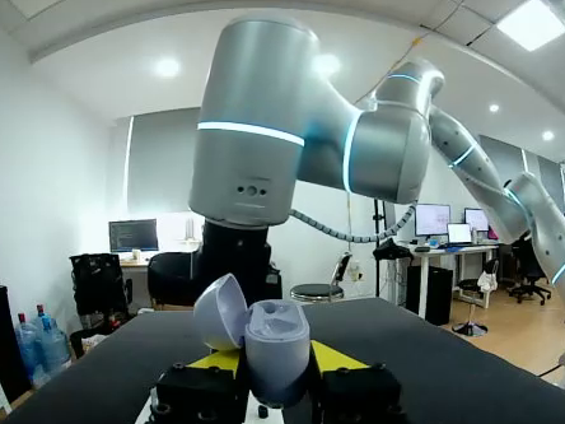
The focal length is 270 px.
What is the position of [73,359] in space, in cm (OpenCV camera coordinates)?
(-145.8, 96.9, 121.2)

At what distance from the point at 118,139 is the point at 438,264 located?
4.18 metres

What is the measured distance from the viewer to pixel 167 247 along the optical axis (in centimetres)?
271.2

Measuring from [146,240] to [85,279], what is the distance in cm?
94.7

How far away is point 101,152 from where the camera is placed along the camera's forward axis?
2.59 m

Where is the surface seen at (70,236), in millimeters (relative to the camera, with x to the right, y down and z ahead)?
(-2046, 169, 1994)

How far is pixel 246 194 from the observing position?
0.20m

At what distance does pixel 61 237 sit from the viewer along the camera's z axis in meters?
1.86

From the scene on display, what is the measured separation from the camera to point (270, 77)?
0.608ft

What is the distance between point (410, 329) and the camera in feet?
1.46

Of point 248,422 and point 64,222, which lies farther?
point 64,222

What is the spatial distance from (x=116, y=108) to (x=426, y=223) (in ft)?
12.04

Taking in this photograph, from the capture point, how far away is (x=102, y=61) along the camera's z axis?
161.5 cm

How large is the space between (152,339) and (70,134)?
263.0 centimetres

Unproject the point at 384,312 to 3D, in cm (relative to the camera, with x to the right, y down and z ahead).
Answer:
(24.4, 23.2, 56.8)

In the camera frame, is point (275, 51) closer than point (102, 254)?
Yes

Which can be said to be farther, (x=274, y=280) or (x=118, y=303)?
(x=274, y=280)

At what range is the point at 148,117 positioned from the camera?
2.86 metres

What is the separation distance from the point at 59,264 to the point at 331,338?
2505mm

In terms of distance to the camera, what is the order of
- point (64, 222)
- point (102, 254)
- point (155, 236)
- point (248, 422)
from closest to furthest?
point (248, 422), point (102, 254), point (64, 222), point (155, 236)

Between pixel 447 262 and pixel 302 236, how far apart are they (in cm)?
185.2

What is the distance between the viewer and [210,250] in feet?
0.74

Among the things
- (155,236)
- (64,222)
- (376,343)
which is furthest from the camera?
(155,236)
